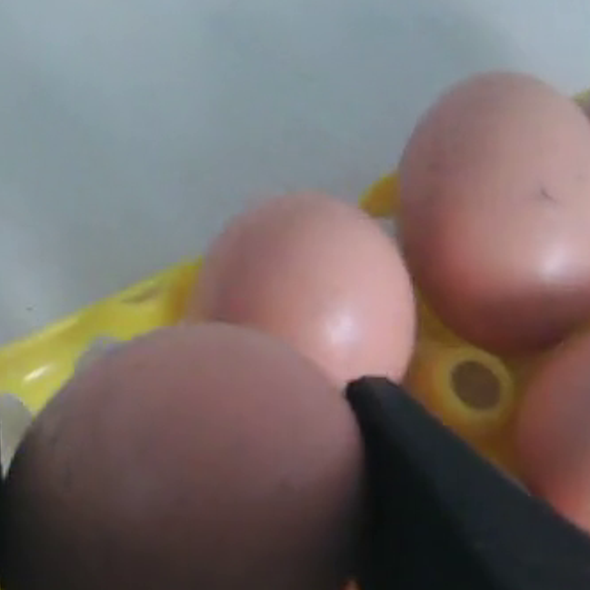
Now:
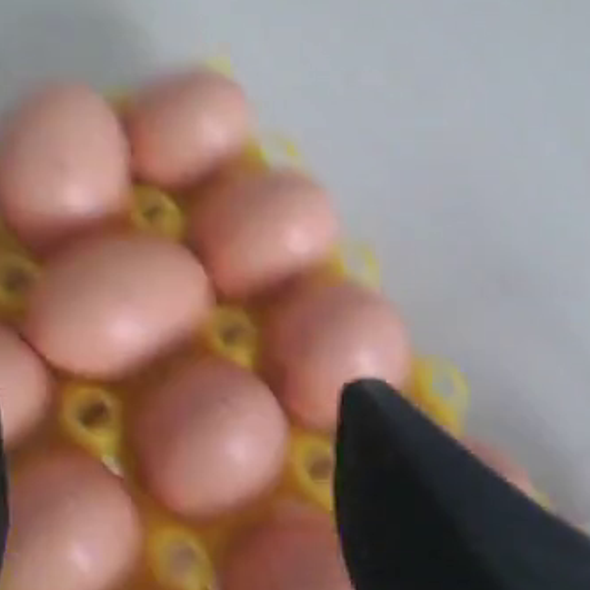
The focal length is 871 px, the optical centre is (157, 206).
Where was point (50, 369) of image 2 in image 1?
hidden
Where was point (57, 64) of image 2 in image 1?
[410, 103]
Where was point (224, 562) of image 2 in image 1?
out of view
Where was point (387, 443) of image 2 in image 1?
on the gripper
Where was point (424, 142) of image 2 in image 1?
out of view
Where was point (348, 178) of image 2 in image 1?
out of view
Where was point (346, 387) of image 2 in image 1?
on the gripper
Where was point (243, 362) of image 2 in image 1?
out of view
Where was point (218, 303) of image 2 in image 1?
out of view
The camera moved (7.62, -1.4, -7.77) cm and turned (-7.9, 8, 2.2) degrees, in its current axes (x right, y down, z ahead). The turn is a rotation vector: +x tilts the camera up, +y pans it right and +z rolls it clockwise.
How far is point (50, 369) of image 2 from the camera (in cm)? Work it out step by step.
Same point in image 1: hidden, so can't triangulate
Depth by eye ≈ 24.1 cm
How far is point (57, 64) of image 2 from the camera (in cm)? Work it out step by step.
Same point in image 1: (410, 103)
Lens distortion: small
Without the rotation = (410, 103) rotated by (7.9, -8, -2.2) degrees = (281, -24)
Disparity in x = 281 - 57 = 224 px
Pixels from centre = 281 - 157 = 124 px
Depth = (focal length × move right - pixels from centre × move ahead) / disparity = (871 × 7.62 - 124 × (-7.77)) / 224 = (6637.02 - (-963.48)) / 224 = 7600.5 / 224 = 33.9 cm
